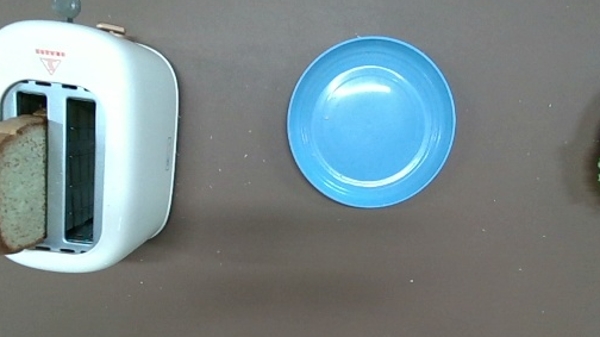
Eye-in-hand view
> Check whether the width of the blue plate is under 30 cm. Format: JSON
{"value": true}
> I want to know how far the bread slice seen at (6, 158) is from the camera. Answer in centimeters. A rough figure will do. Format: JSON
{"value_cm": 35}
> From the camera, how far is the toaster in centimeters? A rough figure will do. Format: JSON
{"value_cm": 39}
